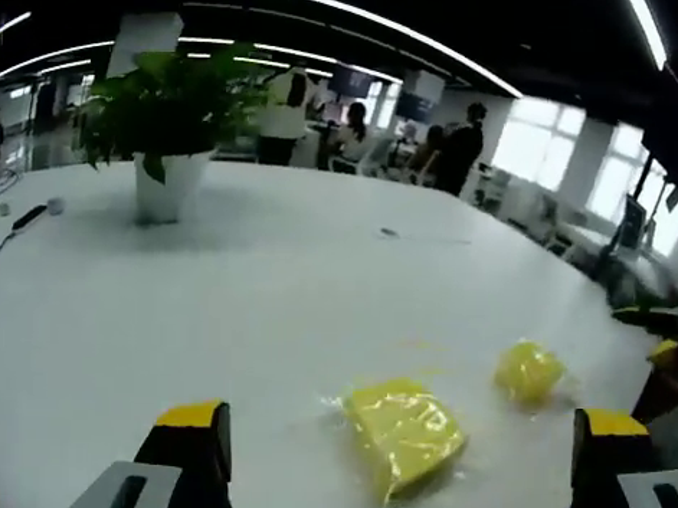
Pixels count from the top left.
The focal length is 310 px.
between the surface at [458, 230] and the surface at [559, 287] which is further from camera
the surface at [458, 230]

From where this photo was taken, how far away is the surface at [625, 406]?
around 25.6 cm

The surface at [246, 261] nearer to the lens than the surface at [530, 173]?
yes

